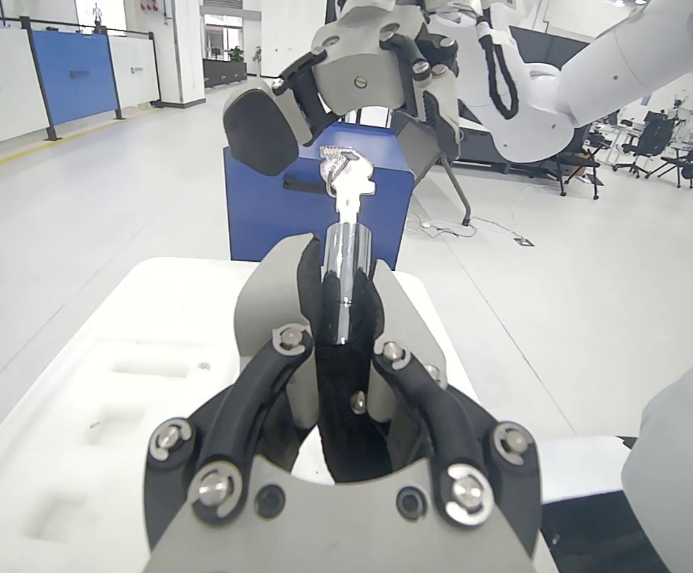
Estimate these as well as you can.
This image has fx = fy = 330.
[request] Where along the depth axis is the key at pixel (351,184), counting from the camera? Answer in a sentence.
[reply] It's about 14 cm away.
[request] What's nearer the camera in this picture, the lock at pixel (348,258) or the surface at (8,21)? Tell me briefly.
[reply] The lock at pixel (348,258), it seems.
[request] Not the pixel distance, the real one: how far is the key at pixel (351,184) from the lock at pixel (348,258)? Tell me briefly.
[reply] Roughly 4 cm in a straight line.
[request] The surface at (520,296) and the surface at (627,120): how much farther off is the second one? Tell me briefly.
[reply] About 306 cm.
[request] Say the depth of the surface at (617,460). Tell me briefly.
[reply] 70 cm from the camera.
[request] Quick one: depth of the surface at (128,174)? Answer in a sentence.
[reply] Its depth is about 269 cm.
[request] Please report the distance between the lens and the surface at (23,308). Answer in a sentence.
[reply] That's 130 cm.
